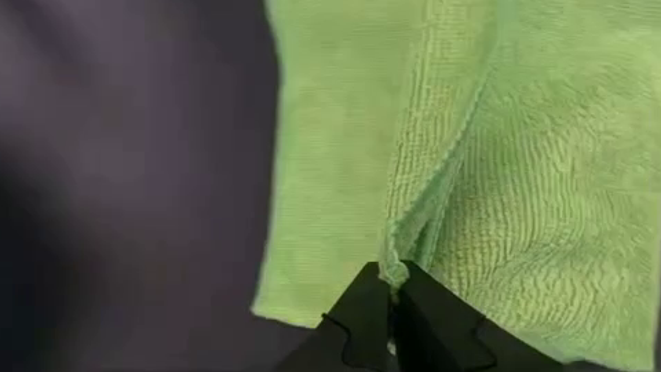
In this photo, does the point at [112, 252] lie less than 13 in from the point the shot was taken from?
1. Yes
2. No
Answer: 1
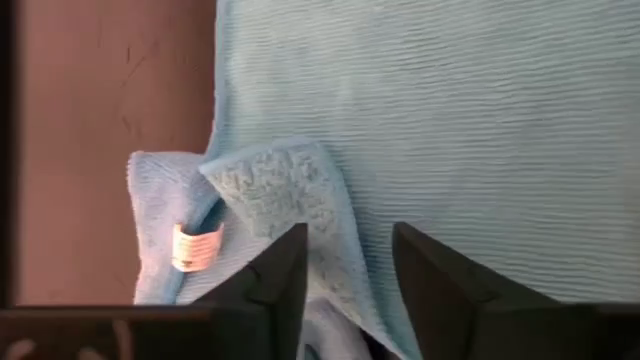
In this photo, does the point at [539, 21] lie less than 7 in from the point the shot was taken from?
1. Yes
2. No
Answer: 1
